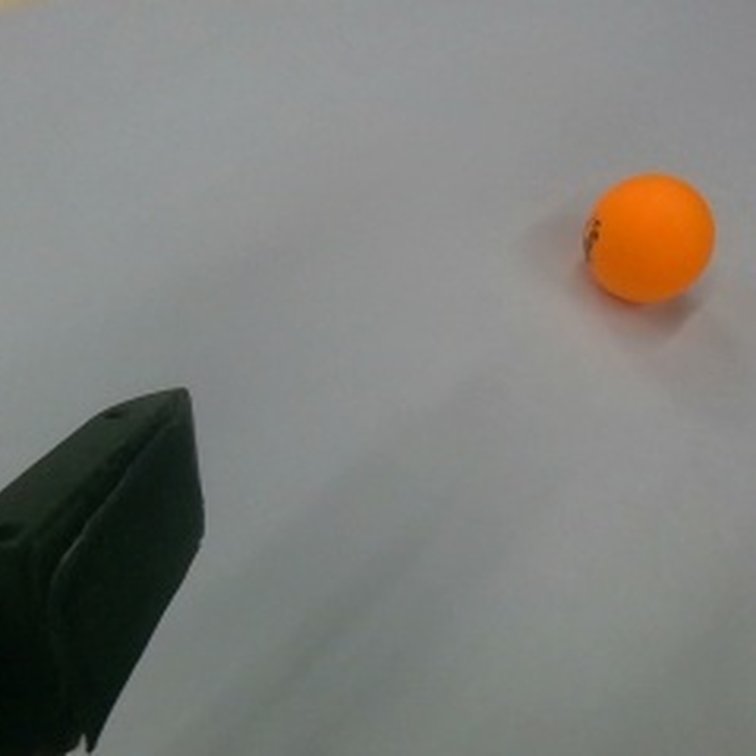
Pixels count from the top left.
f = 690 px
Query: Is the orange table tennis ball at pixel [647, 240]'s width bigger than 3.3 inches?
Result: No.
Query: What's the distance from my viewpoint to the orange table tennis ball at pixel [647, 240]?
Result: Approx. 8.0 inches.
